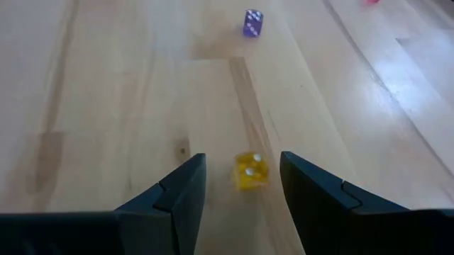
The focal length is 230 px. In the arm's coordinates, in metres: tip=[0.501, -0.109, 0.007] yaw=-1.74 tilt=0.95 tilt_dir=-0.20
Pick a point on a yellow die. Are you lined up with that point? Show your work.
Yellow die: pixel (250, 172)
Going straight down, the gripper lands at: (246, 170)
Gap right in the picture ≈ 0.001 m
Gap up in the picture ≈ -0.001 m
Picture right, in the arm's axes = (cos(yaw), sin(yaw)) = (cos(-1.74), sin(-1.74)) = (-0.168, -0.986)
Picture up, in the arm's axes = (-sin(yaw), cos(yaw)) = (0.986, -0.168)
Move = gap right × picture right + gap up × picture up = 0.001 × (-0.168, -0.986) + (-0.001) × (0.986, -0.168) = (-0.001, -0.001) m
Goal = tip + move = (0.501, -0.109) + (-0.001, -0.001) = (0.500, -0.110) m
Length of the move = √((-0.001)² + (-0.001)²) = 0.001 m
Lined up (within 0.02 m)? 0.001 < 0.02, so yes
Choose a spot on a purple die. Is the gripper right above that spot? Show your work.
Purple die: pixel (253, 22)
Going straight down, the gripper lands at: (246, 170)
Gap right in the picture ≈ 0.009 m
Gap up in the picture ≈ 0.114 m
Picture right, in the arm's axes = (cos(yaw), sin(yaw)) = (cos(-1.74), sin(-1.74)) = (-0.168, -0.986)
Picture up, in the arm's axes = (-sin(yaw), cos(yaw)) = (0.986, -0.168)
Move = gap right × picture right + gap up × picture up = 0.009 × (-0.168, -0.986) + 0.114 × (0.986, -0.168) = (0.111, -0.028) m
Goal = tip + move = (0.501, -0.109) + (0.111, -0.028) = (0.612, -0.137) m
Length of the move = √(0.111² + (-0.028)²) = 0.114 m
Lined up (within 0.02 m)? 0.114 ≥ 0.02, so no
